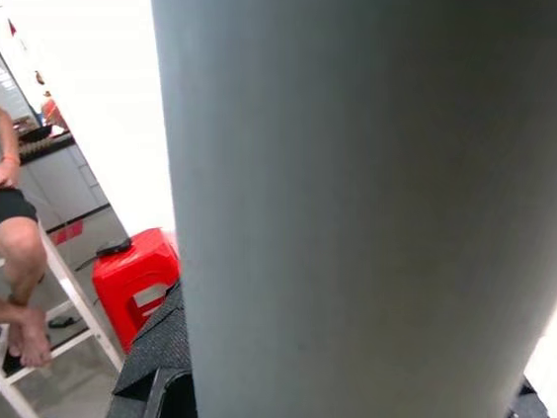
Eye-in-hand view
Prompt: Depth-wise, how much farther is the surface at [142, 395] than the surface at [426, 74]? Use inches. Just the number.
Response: 1

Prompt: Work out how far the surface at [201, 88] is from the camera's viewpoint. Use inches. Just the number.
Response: 2

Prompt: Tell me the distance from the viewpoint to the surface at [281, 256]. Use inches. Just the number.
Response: 2

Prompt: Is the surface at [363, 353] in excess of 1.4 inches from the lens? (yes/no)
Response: Yes.

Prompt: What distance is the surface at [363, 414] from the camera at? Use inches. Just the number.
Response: 2

